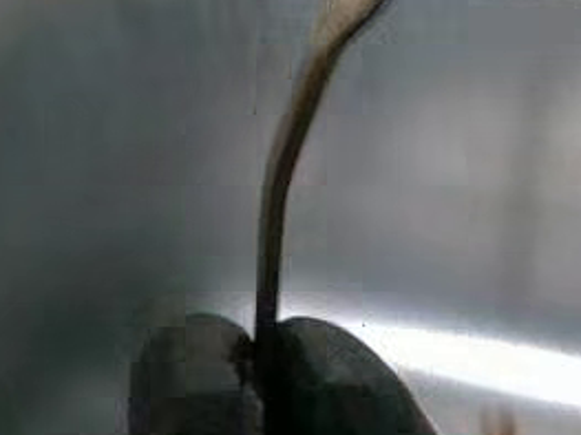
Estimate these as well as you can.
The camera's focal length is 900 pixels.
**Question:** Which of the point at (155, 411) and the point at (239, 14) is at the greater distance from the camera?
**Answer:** point at (239, 14)

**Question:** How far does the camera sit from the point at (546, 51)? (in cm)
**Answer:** 29.0

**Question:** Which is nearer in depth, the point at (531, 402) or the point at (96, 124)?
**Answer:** point at (96, 124)

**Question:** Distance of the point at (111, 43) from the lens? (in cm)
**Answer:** 28.0

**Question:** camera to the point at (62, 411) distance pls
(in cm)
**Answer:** 31.5

